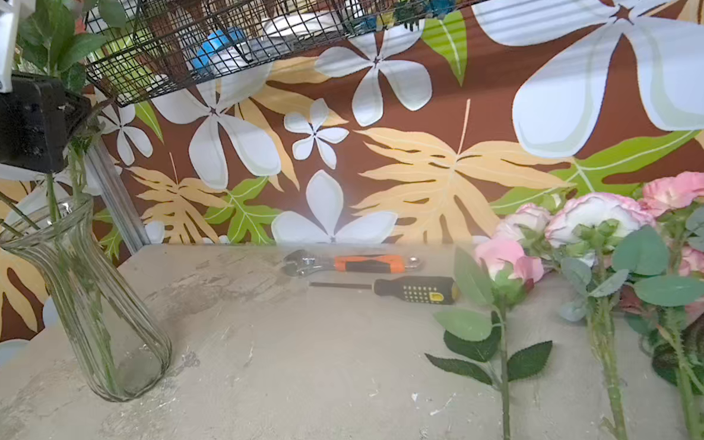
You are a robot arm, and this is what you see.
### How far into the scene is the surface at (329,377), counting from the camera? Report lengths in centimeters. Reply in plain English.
Looking through the camera, the surface at (329,377) is about 40.4 cm away.

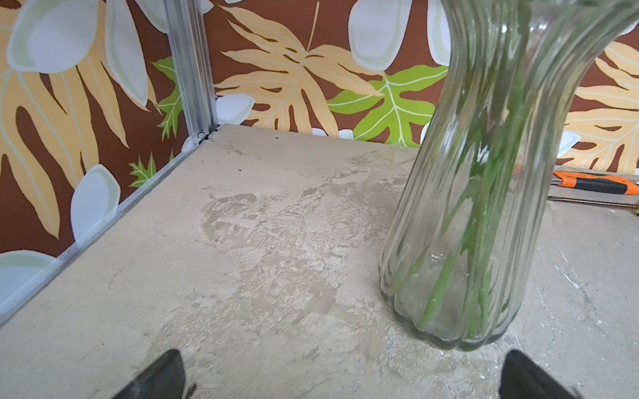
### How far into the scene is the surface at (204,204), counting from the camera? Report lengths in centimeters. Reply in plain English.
Looking through the camera, the surface at (204,204) is about 35.0 cm away.

